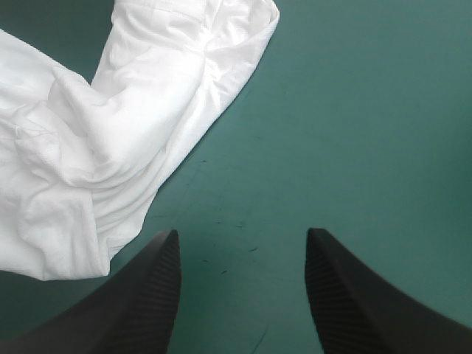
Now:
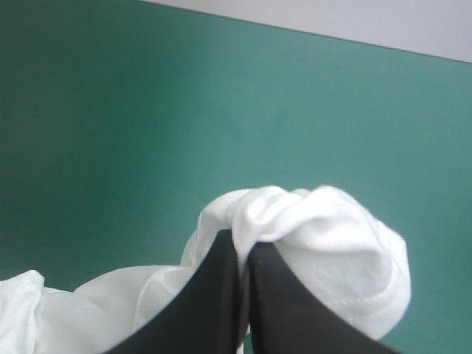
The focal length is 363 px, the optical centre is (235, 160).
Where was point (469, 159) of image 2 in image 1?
out of view
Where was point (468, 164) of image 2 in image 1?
out of view
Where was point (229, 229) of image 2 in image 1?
moved
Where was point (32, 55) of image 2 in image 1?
out of view
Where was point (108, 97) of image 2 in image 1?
out of view
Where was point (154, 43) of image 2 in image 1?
out of view
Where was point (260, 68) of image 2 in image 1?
out of view
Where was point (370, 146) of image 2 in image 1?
out of view
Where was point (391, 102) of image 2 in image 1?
out of view
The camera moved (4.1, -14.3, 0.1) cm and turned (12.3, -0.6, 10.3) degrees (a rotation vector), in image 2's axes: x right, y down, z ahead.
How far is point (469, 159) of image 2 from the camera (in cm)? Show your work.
Same point in image 1: out of view, so can't triangulate
Depth ~ 46.2 cm
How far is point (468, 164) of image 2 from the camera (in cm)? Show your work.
Same point in image 1: out of view, so can't triangulate
Depth ~ 45.9 cm
